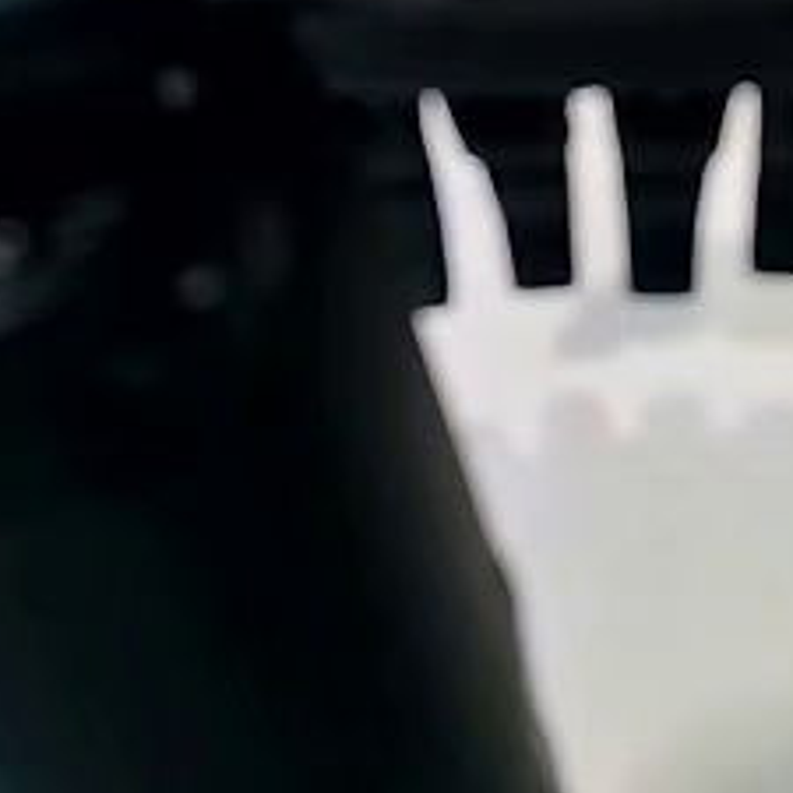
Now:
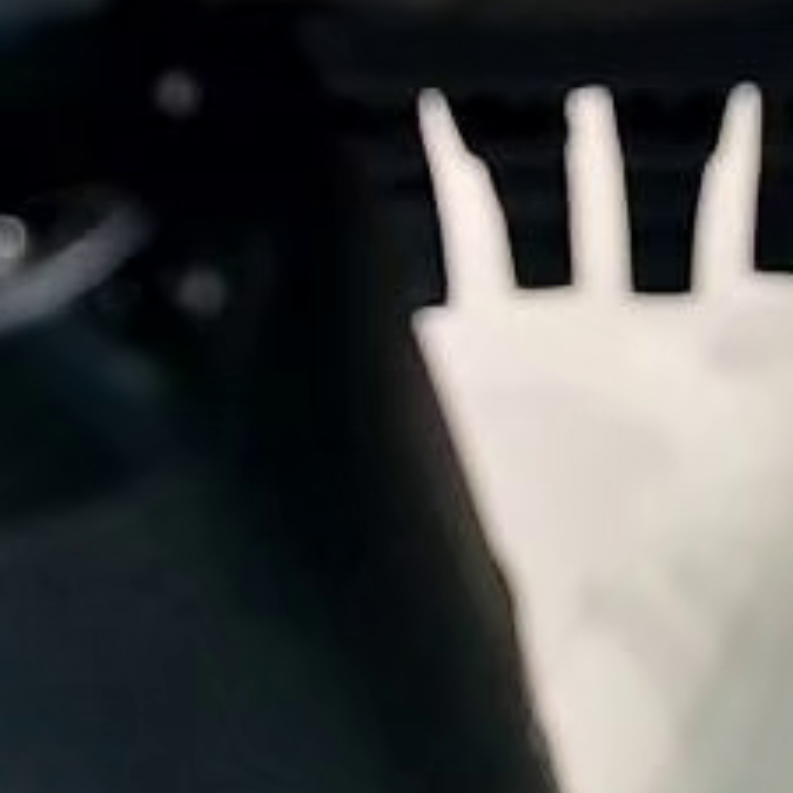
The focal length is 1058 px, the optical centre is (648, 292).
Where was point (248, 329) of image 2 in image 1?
on the gripper
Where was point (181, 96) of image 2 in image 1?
on the gripper
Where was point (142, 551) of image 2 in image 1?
on the gripper
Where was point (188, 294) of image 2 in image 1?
on the gripper
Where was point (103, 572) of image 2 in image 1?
on the gripper
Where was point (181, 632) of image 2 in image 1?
on the gripper
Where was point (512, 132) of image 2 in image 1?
on the gripper
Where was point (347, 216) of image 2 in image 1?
on the gripper
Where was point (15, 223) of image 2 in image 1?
on the gripper
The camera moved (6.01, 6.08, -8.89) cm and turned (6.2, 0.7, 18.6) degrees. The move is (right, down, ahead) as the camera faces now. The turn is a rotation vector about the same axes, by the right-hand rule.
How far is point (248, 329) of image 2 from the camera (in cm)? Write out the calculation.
Match in image 1: it moves with the camera, so can't triangulate
Depth: about 6.3 cm
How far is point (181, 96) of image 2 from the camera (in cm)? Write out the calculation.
Match in image 1: it moves with the camera, so can't triangulate
Depth: about 5.9 cm
